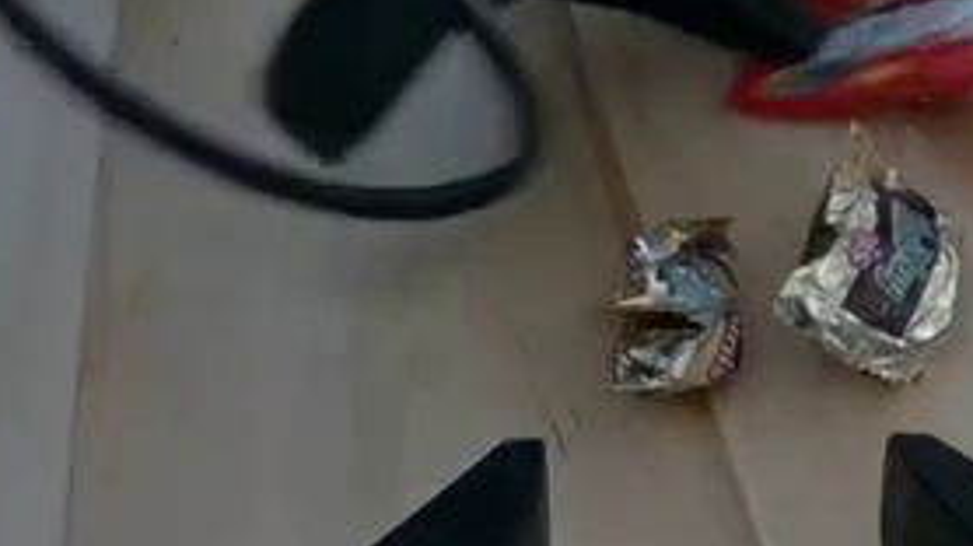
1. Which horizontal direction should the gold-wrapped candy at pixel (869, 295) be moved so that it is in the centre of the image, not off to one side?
left
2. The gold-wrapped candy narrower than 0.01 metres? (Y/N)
N
